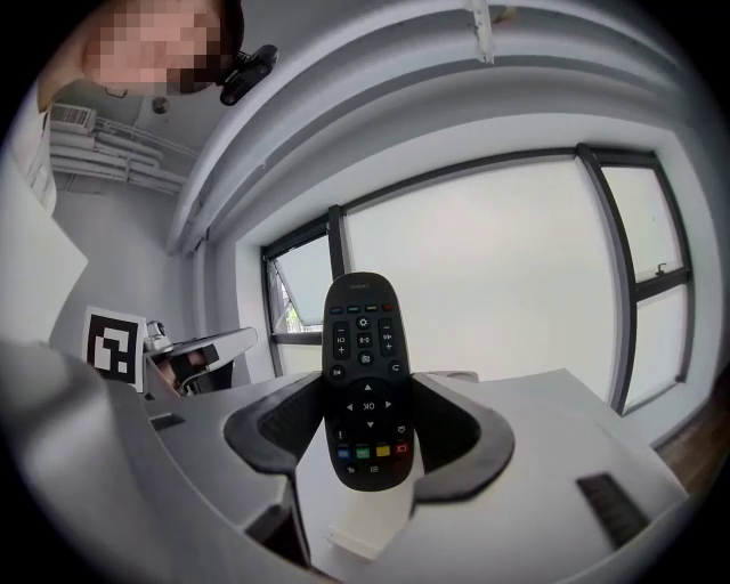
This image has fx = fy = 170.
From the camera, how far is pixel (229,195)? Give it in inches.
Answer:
Roughly 36.1 in from the viewpoint.
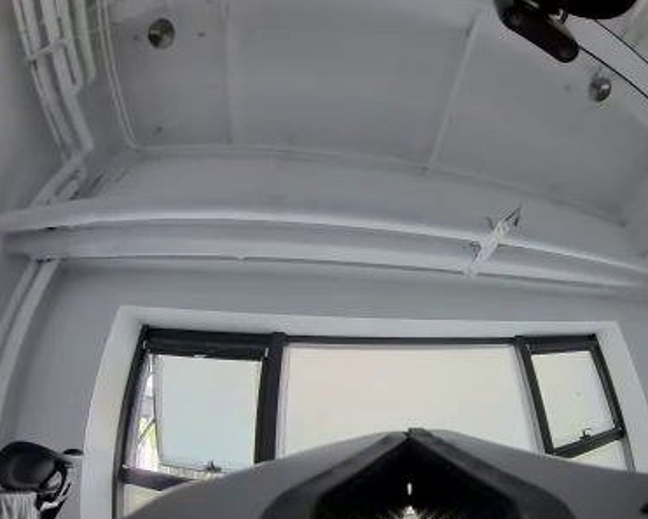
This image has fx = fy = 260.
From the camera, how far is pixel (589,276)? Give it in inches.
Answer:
Roughly 46.6 in from the viewpoint.
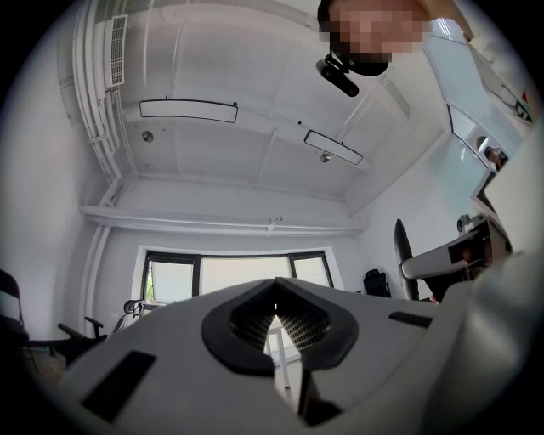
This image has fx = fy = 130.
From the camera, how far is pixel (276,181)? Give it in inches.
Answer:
Roughly 110.2 in from the viewpoint.
